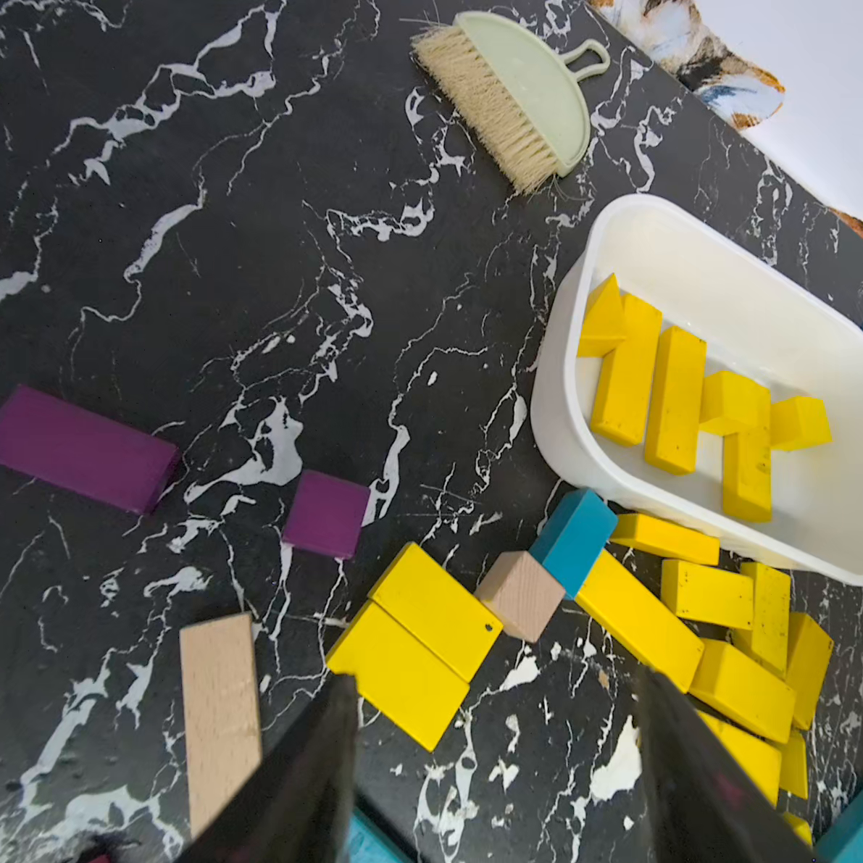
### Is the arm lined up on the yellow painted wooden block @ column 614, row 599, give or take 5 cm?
No.

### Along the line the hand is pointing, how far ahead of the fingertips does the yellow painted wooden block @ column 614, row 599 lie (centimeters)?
~13.4 cm.

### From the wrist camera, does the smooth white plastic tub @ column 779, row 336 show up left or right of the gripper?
Right.

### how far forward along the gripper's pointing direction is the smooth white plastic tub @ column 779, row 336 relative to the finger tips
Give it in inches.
~10.5 in.

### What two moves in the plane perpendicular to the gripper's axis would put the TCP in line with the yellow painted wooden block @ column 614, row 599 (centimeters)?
Right: 6.2 cm / down: 11.1 cm.

